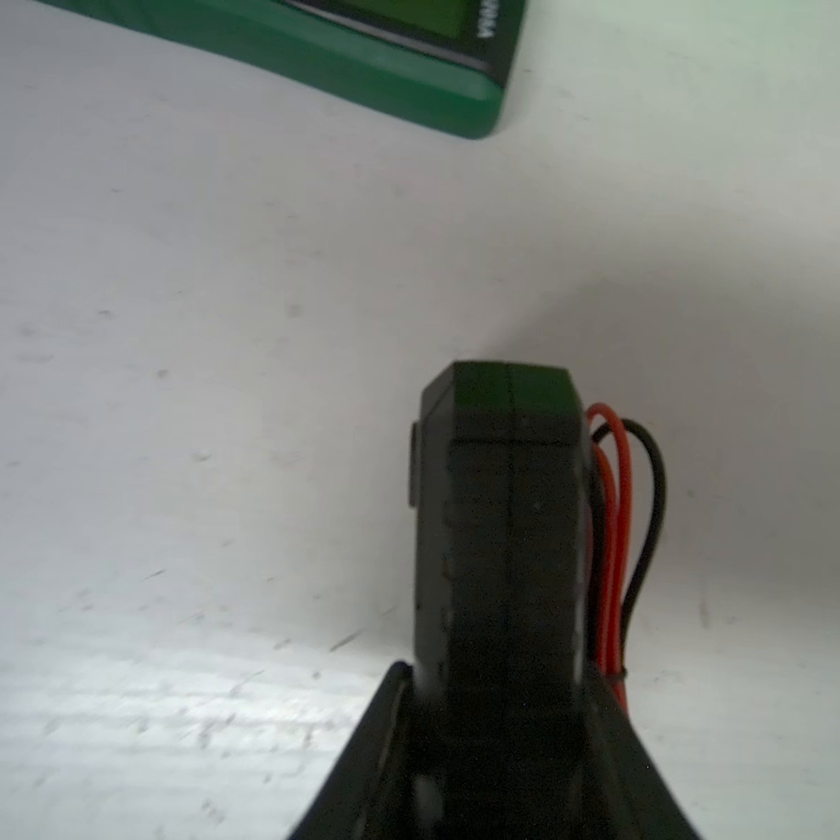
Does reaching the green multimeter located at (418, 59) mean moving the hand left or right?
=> Going by the photo, left.
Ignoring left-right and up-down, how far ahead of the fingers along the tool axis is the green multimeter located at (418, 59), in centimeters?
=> 9.7 cm ahead.
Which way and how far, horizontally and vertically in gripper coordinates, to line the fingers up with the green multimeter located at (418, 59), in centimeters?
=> You'd move 2.1 cm left and 11.2 cm up.
